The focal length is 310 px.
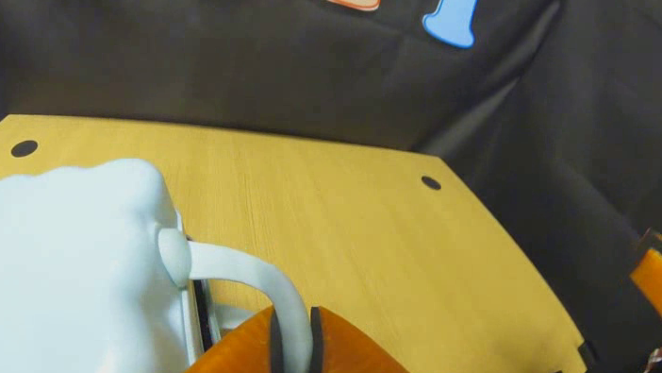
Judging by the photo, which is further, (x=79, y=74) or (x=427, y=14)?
(x=427, y=14)

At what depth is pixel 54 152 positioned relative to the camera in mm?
341

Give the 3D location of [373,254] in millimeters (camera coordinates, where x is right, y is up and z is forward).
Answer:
(64, -113, 430)

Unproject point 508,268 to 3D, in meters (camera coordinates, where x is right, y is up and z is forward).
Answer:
(0.360, -0.183, 0.509)

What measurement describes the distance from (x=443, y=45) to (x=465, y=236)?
18.29 inches

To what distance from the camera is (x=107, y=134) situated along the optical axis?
1.397ft

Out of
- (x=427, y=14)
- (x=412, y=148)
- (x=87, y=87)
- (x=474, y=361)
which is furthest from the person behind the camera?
(x=412, y=148)

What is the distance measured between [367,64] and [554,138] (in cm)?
59.4

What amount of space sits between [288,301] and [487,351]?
0.38m

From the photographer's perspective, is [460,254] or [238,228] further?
[460,254]

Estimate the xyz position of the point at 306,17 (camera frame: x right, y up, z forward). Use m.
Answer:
(-0.036, 0.332, 0.446)

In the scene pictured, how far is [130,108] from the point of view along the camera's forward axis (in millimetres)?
450

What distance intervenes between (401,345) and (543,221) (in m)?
0.76

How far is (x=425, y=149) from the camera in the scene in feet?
2.60

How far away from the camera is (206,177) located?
17.46 inches

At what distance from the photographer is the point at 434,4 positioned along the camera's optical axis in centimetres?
49.7

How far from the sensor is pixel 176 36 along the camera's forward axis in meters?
0.39

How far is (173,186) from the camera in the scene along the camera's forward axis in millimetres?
401

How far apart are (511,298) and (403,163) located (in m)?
0.42

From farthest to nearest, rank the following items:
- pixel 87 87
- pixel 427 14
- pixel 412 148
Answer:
pixel 412 148 > pixel 427 14 > pixel 87 87

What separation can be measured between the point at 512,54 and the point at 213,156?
2.631ft

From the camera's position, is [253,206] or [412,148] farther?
[412,148]

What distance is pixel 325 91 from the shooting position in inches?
22.61
